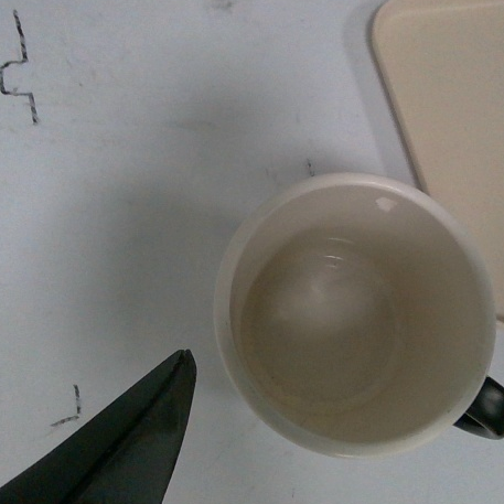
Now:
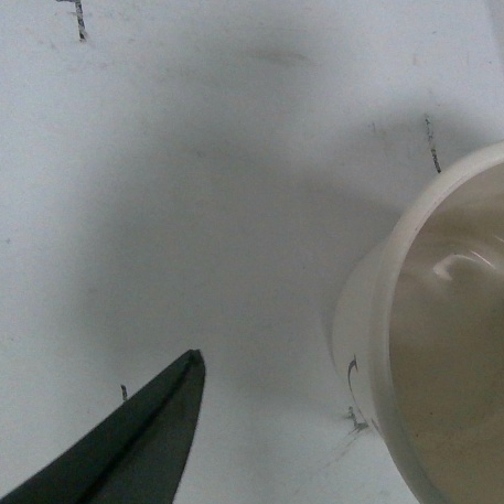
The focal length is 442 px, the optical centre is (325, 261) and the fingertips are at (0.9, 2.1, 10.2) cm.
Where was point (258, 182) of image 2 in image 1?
[177, 220]
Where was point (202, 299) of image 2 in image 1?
[136, 314]
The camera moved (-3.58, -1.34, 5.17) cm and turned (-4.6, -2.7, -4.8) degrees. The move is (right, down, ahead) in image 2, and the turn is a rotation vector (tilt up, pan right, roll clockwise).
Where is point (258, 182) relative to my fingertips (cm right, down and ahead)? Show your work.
Same point in image 1: (177, 220)
Lens distortion: small
Corrected for the turn = (177, 220) rotated by (4.6, 2.7, 4.8) degrees = (204, 173)
Shift in x = 204 - 258 = -54 px
Pixels from centre = 204 - 325 = -121 px
Depth = (focal length * move right - pixels from centre * move ahead) / shift = (442 * (-3.58) - (-121) * 5.17) / (-54) = (-1582.36 - (-625.57)) / (-54) = -956.79 / (-54) = 17.7 cm
Right of the camera = (x - centre x) * depth / focal length = (258 - 325) * 17.7 / 442 = -2.7 cm
Down from the camera = (y - centre y) * depth / focal length = (182 - 261) * 17.7 / 442 = -3.2 cm
From the fingertips = (right, down, depth) - fingertips = (-2.7, -3.2, 17.7) - (0.9, 2.1, 10.2) = (-3.6, -5.3, 7.5) cm
If I closed now, would that point be between the fingertips? no
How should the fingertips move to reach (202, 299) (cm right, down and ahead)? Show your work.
Same point in image 1: (136, 314)
Lens distortion: small
Corrected for the turn = (136, 314) rotated by (4.6, 2.7, 4.8) degrees = (159, 263)
Shift in x = 159 - 202 = -43 px
Pixels from centre = 159 - 325 = -166 px
Depth = (focal length * move right - pixels from centre * move ahead) / shift = (442 * (-3.58) - (-166) * 5.17) / (-43) = (-1582.36 - (-858.22)) / (-43) = -724.14 / (-43) = 16.8 cm
Right of the camera = (x - centre x) * depth / focal length = (202 - 325) * 16.8 / 442 = -4.7 cm
Down from the camera = (y - centre y) * depth / focal length = (299 - 261) * 16.8 / 442 = 1.4 cm
From the fingertips = (right, down, depth) - fingertips = (-4.7, 1.4, 16.8) - (0.9, 2.1, 10.2) = (-5.6, -0.7, 6.6) cm
If I closed now, would that point be between the fingertips? no
